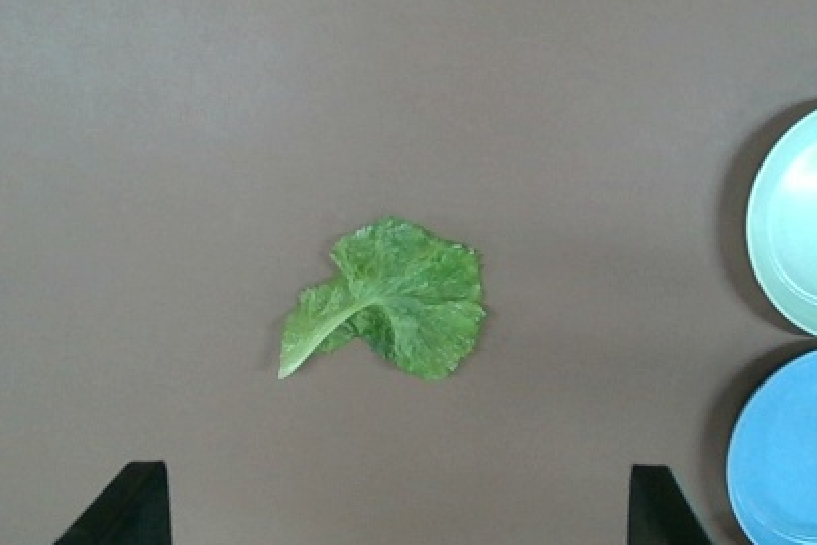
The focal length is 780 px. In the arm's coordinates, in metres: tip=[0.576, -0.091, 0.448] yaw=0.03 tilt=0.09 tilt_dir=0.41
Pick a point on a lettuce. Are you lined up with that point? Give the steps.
Lettuce: pixel (404, 291)
Where the gripper would land: (390, 263)
Offset right in the image: about 0.010 m
Offset up in the image: about -0.022 m
Image right, in the arm's axes = (cos(yaw), sin(yaw)) = (cos(0.03), sin(0.03)) = (1.000, 0.030)
Image up, in the arm's axes = (-sin(yaw), cos(yaw)) = (-0.030, 1.000)
Move = offset right * image right + offset up * image up = 0.010 * (1.000, 0.030) + (-0.022) * (-0.030, 1.000) = (0.011, -0.022) m
Target = tip + move = (0.576, -0.091) + (0.011, -0.022) = (0.587, -0.113) m
Distance to move = sqrt(0.011^2 + (-0.022)^2) = 0.025 m
Lined up (within 0.02 m)? 0.025 >= 0.02, so no
